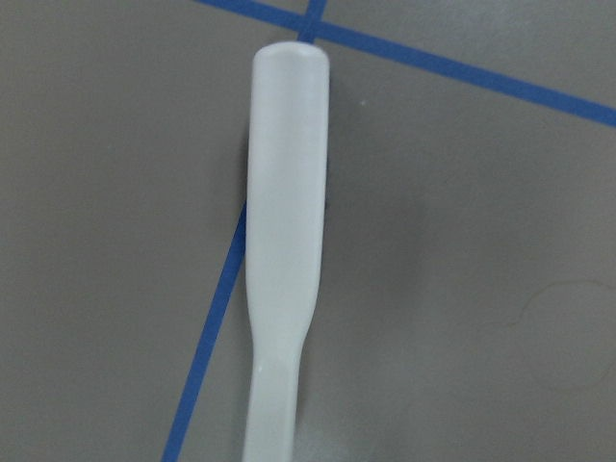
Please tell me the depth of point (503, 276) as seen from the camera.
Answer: 26.4 centimetres
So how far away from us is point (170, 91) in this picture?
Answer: 27.3 centimetres
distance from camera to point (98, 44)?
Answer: 27.6 centimetres
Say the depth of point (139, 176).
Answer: 27.9 centimetres
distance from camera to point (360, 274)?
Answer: 27.2 centimetres
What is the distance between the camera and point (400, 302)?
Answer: 27.1 centimetres
